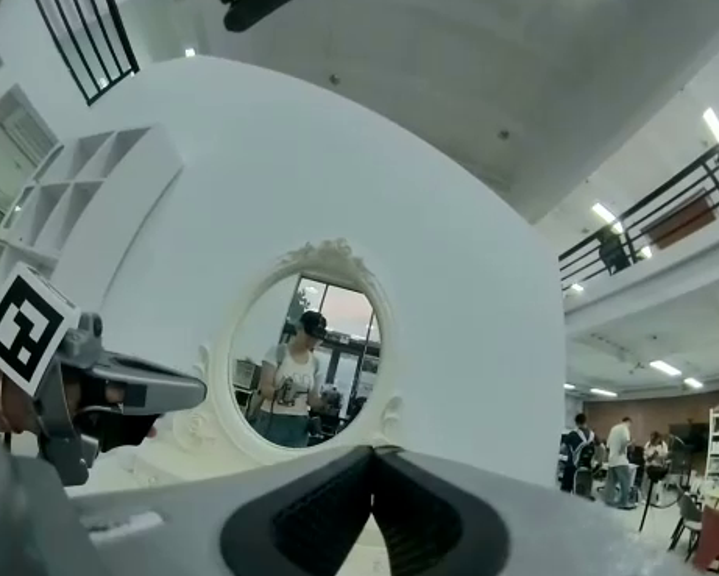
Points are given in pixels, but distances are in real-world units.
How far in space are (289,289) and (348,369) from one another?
32.8 centimetres

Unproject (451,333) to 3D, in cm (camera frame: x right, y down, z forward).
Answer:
(31.0, 14.8, 74.3)

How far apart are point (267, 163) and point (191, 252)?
493 mm

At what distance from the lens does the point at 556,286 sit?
93.9cm

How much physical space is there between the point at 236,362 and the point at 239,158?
34.47 inches

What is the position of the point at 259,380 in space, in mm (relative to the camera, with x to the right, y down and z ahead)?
(-313, 276, 663)

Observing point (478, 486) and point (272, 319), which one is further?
point (272, 319)

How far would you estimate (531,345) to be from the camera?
78.1cm

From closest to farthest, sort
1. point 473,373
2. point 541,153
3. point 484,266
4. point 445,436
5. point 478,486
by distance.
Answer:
point 478,486, point 445,436, point 473,373, point 484,266, point 541,153

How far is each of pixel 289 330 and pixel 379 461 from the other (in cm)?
69.8

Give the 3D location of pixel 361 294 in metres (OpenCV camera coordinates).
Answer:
(0.005, 0.021, 0.798)

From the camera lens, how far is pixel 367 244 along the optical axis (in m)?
0.83

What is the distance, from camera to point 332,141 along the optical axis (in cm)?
106.8

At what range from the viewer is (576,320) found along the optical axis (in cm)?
237.0

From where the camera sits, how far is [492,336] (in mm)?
766

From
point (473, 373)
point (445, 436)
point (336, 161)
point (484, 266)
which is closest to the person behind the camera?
point (445, 436)

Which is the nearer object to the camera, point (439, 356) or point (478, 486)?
point (478, 486)

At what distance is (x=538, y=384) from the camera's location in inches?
28.31

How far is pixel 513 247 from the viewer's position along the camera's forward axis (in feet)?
3.19

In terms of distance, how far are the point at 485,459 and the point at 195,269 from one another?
1.17m

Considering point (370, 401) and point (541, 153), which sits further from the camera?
point (541, 153)

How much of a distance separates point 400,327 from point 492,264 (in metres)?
0.51

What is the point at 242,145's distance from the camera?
3.270 ft
